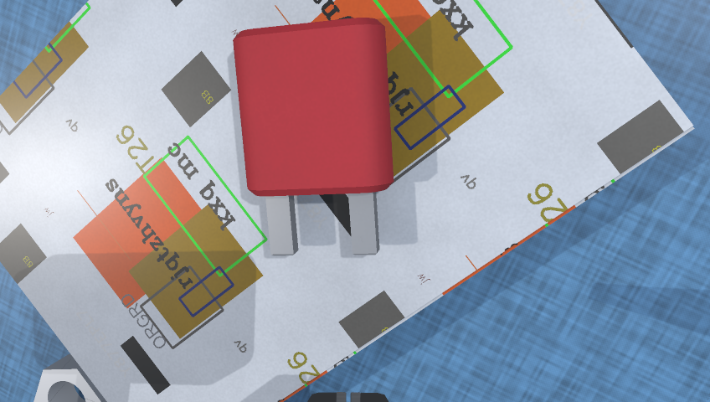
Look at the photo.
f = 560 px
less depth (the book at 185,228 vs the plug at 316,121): The plug
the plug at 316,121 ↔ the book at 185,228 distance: 5.6 cm
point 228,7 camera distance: 14.8 cm
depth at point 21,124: 16.8 cm
